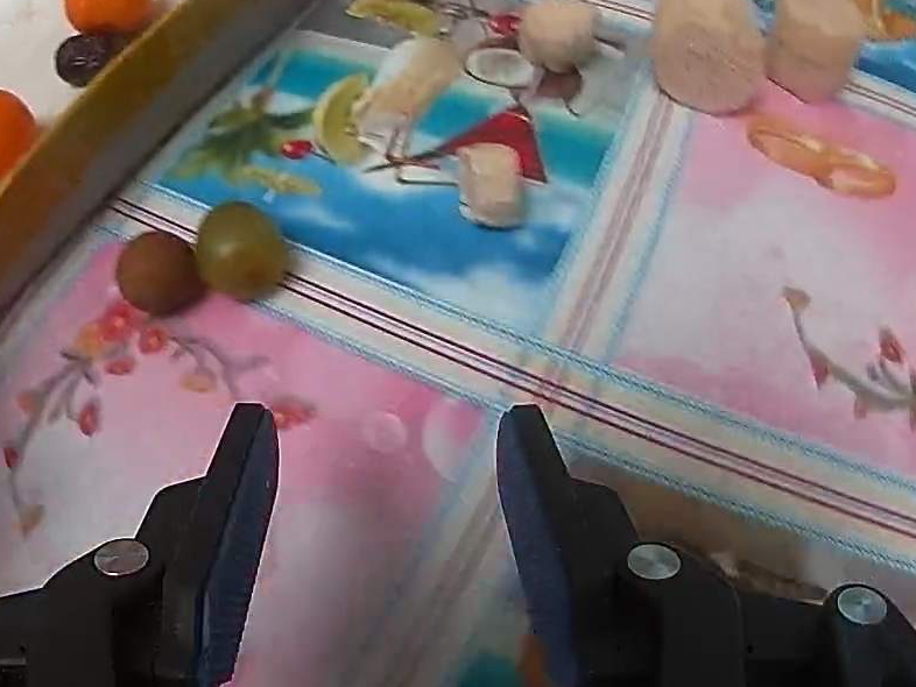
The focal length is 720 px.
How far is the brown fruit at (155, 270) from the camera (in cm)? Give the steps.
True size ≈ 2.3 cm
Edges: (143, 232), (171, 316)
Apparent size = √((171 - 143)² + (316 - 232)²) = 89 px
Depth = focal length · true size / apparent size = 720 · 2.3 / 89 = 18.6 cm
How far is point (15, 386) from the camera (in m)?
0.18
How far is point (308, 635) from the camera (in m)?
0.14
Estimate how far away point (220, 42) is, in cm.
22.4
